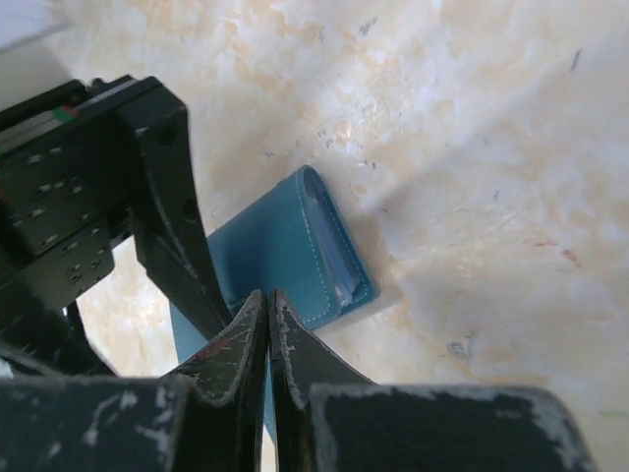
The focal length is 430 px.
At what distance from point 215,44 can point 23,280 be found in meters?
0.201

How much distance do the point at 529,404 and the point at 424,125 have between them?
6.80 inches

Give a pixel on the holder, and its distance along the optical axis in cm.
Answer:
[281, 246], 19.6 cm

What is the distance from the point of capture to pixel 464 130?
18.3cm

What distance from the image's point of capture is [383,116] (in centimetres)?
20.3

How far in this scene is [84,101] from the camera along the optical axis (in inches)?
5.15

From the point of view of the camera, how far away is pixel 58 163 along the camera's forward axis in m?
0.123

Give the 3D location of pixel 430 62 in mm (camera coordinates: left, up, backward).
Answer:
(-51, 76, -191)

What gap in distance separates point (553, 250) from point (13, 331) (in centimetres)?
18.5

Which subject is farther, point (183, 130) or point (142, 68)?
point (142, 68)

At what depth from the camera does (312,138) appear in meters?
0.224

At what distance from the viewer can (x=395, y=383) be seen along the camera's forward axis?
0.643ft

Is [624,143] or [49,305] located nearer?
[49,305]

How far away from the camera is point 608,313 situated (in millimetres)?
156

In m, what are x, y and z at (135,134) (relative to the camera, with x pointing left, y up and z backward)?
(0.056, 0.032, -0.128)

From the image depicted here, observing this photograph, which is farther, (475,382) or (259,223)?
(259,223)

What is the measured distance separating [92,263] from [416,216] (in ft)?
0.466

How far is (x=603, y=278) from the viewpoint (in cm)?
15.7
